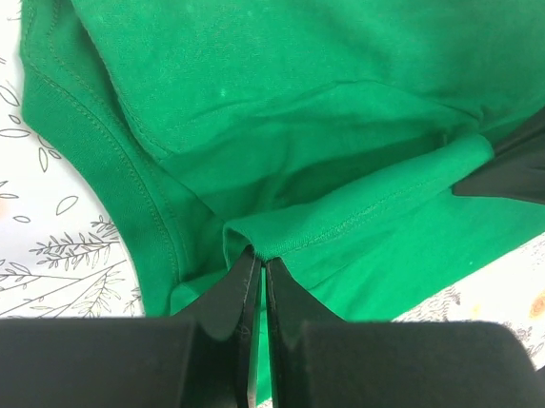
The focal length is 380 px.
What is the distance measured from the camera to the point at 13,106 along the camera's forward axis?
14.2cm

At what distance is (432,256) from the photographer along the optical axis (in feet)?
0.886

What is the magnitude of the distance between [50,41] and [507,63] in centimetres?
26.1

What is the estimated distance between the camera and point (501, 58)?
0.242 metres

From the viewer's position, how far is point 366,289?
25.0 centimetres

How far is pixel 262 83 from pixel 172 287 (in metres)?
0.110

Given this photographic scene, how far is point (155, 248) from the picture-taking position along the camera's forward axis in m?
0.180

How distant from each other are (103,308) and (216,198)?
79 millimetres

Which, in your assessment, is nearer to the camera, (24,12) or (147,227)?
(24,12)

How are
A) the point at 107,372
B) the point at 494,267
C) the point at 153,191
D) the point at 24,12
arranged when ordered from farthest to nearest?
the point at 494,267, the point at 153,191, the point at 24,12, the point at 107,372

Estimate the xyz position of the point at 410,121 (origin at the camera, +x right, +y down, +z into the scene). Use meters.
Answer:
(0.082, -0.049, 0.225)

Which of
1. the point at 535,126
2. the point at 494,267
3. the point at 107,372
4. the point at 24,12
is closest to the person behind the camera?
the point at 107,372

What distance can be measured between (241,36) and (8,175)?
11.3 centimetres

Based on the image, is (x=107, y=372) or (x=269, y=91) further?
(x=269, y=91)

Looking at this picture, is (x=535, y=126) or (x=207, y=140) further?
(x=535, y=126)

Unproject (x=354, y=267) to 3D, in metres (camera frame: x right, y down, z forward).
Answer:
(0.052, 0.040, 0.238)

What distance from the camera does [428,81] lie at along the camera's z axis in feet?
0.728

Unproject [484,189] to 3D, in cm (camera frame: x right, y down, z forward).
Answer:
(12.6, -0.8, 22.3)

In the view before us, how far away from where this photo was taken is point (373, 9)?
0.629 feet

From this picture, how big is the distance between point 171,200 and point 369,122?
11.7cm

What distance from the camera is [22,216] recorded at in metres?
0.155

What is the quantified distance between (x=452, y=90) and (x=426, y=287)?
0.142 m

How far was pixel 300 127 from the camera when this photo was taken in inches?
7.73
